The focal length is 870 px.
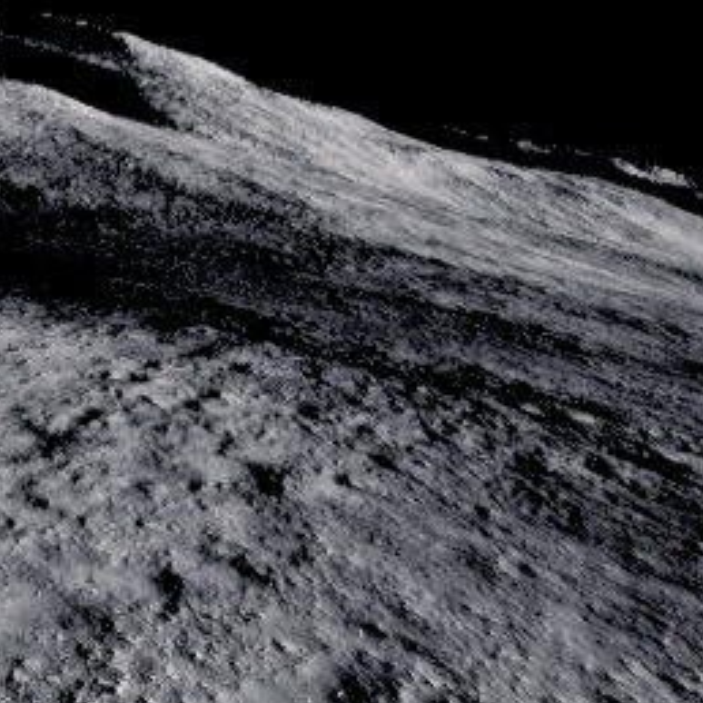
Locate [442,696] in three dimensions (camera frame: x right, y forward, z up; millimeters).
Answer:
(766, 7829, -2885)

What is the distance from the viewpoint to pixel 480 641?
9.06 m

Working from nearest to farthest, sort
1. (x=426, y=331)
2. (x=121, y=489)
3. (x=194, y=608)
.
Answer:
(x=194, y=608), (x=121, y=489), (x=426, y=331)

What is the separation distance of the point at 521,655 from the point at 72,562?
4507 millimetres

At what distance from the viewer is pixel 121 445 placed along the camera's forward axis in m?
13.4

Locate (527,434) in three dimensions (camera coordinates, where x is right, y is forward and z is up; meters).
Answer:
(3.92, 20.00, -1.77)

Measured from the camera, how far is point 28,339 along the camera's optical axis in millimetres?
22071

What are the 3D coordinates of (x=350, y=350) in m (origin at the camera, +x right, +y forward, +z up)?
(-0.08, 29.24, 0.16)

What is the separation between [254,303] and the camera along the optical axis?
38.6 metres

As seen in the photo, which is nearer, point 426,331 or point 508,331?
point 426,331

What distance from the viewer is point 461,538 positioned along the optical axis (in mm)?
12211

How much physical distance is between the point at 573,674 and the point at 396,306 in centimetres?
3550

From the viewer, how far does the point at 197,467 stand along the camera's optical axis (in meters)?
13.1

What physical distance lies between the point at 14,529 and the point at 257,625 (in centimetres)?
290

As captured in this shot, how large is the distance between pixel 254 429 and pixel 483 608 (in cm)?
713

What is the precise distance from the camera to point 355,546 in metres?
11.1

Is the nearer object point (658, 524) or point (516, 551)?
point (516, 551)

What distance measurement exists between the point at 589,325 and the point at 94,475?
1569 inches

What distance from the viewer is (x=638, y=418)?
2417 centimetres

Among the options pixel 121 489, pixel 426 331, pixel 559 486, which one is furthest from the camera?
pixel 426 331

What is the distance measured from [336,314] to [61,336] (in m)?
16.5

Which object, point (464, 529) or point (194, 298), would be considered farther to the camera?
point (194, 298)

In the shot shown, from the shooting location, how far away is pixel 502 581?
10.9 metres
